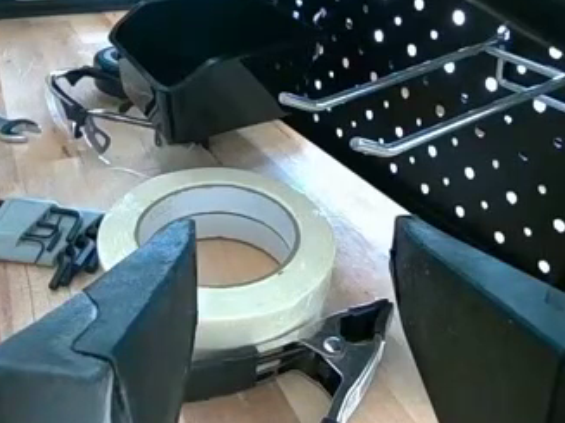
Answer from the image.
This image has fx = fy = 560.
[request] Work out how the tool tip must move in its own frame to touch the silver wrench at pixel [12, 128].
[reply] 0.189 metres left / 0.079 metres down / 0.302 metres forward
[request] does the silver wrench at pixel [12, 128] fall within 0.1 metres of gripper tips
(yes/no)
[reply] no
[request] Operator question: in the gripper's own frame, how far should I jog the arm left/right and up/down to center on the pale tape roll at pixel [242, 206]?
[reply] 0.014 metres left / 0.083 metres down
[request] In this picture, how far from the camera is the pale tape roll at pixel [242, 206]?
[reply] 0.308 metres
